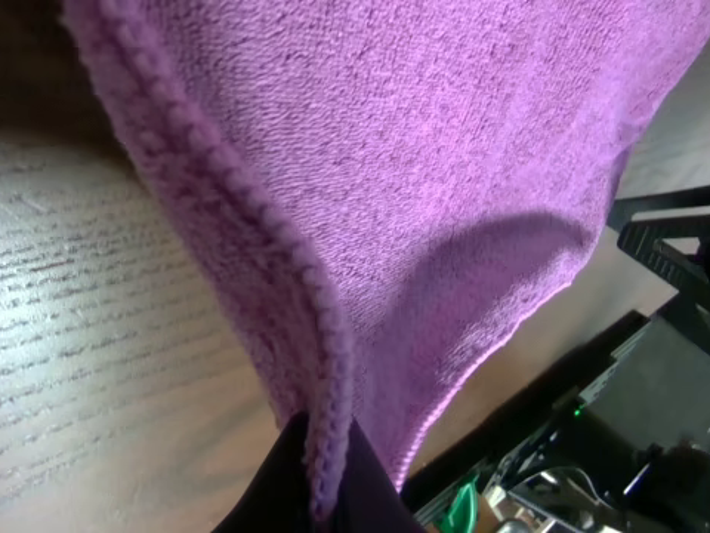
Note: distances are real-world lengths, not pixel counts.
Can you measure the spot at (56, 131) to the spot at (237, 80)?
approximately 3.6 centimetres
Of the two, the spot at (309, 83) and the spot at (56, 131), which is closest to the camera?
the spot at (56, 131)
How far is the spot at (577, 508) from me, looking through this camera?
approximately 43.8 centimetres
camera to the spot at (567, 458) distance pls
approximately 44.8 centimetres
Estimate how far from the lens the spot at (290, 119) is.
approximately 11.3 centimetres
